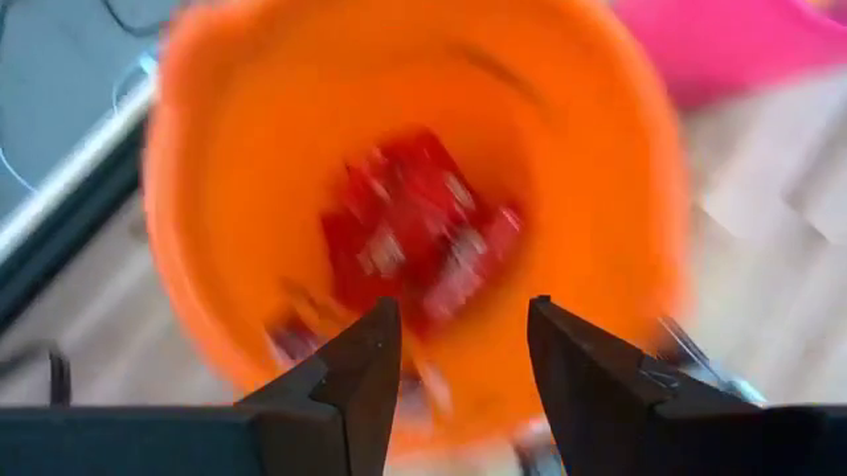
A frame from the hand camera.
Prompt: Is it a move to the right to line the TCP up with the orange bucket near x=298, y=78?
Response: no

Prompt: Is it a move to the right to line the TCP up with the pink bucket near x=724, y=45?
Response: yes

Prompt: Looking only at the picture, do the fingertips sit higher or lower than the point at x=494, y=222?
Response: lower

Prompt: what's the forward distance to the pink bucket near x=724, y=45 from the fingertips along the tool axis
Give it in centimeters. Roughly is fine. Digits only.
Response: 14

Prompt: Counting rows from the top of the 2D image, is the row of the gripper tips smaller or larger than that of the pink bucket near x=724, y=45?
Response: larger

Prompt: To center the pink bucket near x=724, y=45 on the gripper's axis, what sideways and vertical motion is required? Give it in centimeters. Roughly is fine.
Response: right by 14, up by 8

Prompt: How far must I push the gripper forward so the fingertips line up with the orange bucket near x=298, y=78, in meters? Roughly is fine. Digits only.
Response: 0.09

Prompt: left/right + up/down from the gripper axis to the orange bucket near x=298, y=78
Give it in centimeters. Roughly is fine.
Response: left by 6, up by 6

